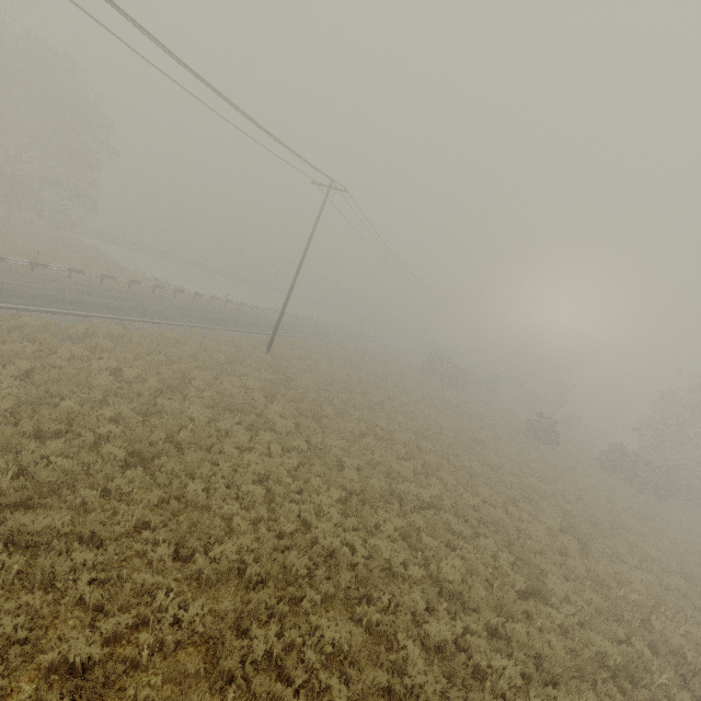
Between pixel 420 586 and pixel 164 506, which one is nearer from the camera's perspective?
pixel 164 506

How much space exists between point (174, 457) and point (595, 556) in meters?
16.2

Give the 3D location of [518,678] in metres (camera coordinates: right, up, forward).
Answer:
(3.31, -6.45, 6.89)

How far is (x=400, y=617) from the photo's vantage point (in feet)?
23.5

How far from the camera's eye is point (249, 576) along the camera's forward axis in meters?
7.13

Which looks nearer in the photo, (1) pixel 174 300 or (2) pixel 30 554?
(2) pixel 30 554

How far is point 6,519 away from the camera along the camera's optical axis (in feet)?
21.5

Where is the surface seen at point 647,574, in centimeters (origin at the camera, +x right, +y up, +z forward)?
(1137, -856, 1340)

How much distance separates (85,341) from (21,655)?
12.8 metres

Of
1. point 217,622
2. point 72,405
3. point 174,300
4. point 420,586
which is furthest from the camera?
point 174,300

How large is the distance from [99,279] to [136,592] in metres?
26.7

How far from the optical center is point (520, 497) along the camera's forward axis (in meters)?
16.3

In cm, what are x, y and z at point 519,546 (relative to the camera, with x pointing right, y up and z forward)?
(607, -701, 1257)

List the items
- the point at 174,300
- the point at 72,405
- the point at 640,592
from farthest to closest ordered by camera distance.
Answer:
the point at 174,300 > the point at 640,592 > the point at 72,405

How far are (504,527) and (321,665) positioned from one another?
9302mm

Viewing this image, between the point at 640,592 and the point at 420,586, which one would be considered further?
the point at 640,592

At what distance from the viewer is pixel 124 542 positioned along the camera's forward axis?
277 inches

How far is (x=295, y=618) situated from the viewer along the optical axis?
6418 millimetres

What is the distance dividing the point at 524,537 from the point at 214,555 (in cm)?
1152

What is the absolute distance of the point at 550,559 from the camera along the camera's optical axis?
12.4 metres
